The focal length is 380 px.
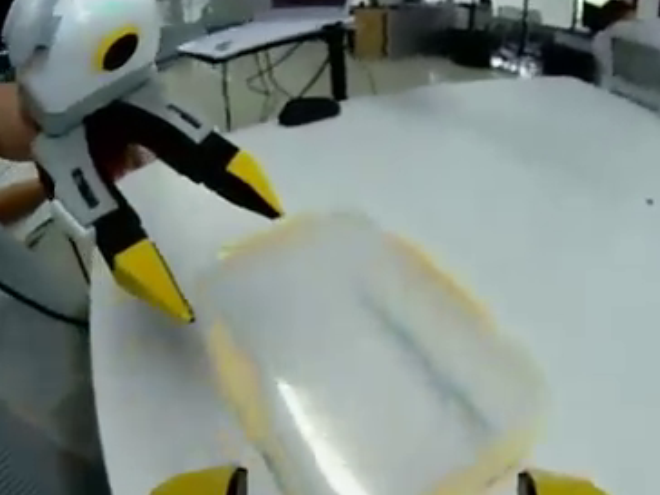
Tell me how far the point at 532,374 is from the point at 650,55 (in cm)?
219.0

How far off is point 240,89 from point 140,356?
922 millimetres

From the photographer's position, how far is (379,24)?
13.910 feet

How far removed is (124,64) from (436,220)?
27.6cm

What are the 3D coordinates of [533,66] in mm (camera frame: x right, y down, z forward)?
(2338, -2298, 3807)

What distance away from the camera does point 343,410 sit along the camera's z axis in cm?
20.2

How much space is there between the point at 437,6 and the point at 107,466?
17.522 ft

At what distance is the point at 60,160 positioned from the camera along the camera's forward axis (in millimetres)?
164

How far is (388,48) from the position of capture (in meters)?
4.355

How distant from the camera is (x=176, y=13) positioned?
4557mm

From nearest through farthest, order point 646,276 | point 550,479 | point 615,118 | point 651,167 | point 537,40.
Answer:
point 550,479, point 646,276, point 651,167, point 615,118, point 537,40

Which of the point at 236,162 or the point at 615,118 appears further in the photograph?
the point at 615,118

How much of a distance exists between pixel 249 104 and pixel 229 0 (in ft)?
16.556

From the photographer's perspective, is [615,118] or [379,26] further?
[379,26]

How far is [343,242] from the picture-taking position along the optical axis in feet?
1.059

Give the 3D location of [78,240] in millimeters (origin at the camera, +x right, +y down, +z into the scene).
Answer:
(-127, -9, 164)

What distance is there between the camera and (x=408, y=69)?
3.960 m

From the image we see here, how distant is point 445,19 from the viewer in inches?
166.88

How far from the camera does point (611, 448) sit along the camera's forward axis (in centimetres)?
15.1

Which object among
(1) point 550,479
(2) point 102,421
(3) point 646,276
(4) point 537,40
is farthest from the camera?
(4) point 537,40

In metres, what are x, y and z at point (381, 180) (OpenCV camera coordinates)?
(0.054, -0.072, 0.403)

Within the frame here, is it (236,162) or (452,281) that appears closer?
(236,162)

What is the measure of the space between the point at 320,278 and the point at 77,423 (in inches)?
8.62
